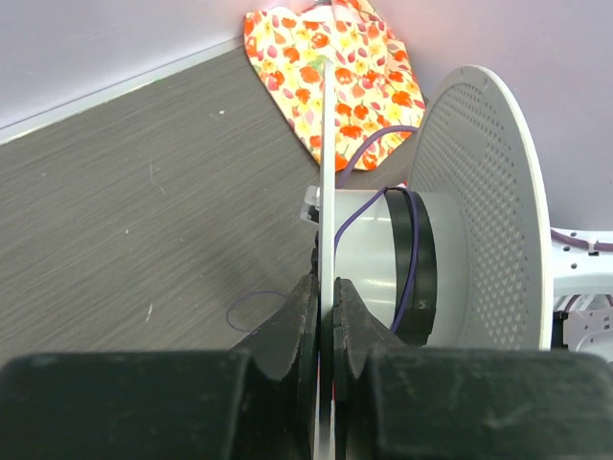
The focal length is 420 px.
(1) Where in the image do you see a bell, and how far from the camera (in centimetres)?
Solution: This photo doesn't show any bell.
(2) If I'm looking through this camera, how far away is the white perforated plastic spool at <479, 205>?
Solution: 16.2 cm from the camera.
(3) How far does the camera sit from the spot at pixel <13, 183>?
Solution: 59.8 cm.
